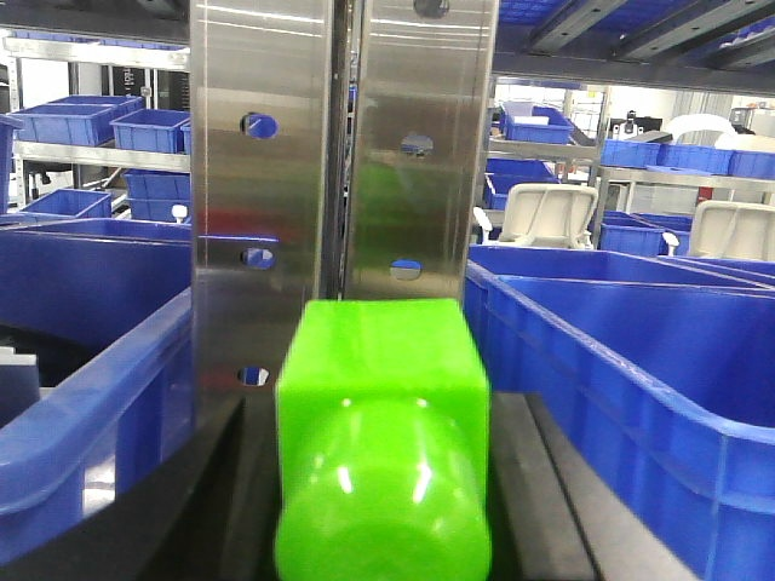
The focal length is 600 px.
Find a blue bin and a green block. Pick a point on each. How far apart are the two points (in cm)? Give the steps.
Blue bin: pixel (658, 386), depth ≈ 26.7 cm
Green block: pixel (383, 390), depth ≈ 8.8 cm
Difference in the image plane ≈ 13.1 cm
Depth difference = 26.7 - 8.8 = 17.9 cm
Straight-line distance = √(difference in the image plane² + depth difference²) = √(13.1² + 17.9²) = 22.2 cm
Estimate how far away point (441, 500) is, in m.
0.079
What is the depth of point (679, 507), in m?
0.261
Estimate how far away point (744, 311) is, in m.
0.621
